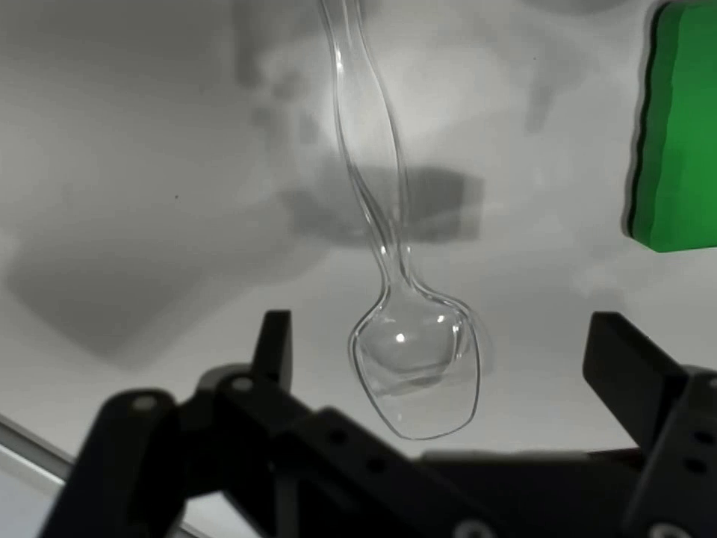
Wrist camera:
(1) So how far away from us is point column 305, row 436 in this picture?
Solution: Approximately 9.1 cm.
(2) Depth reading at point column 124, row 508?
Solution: Approximately 8.0 cm.
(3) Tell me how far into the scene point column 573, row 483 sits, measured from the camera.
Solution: Approximately 9.1 cm.
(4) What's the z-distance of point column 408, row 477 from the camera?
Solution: Approximately 8.2 cm.
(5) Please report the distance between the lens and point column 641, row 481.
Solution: Approximately 8.1 cm.
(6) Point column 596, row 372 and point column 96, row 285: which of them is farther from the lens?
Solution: Point column 96, row 285.
